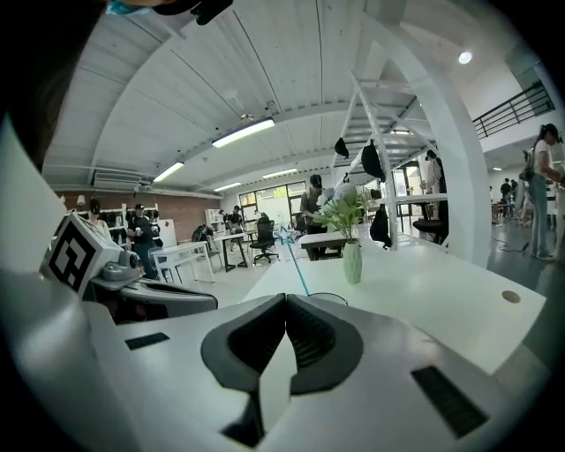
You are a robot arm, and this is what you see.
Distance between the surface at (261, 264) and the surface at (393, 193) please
128.8 in

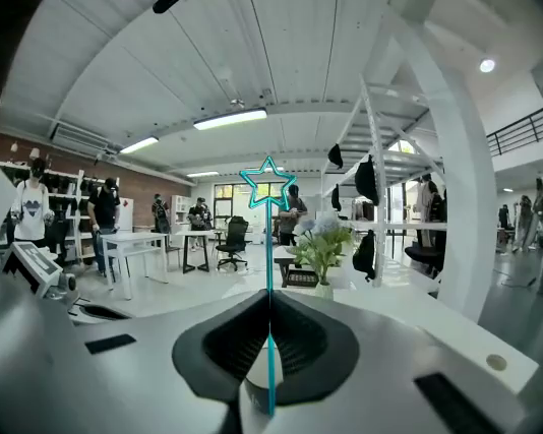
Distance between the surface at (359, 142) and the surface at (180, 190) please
261.6 in

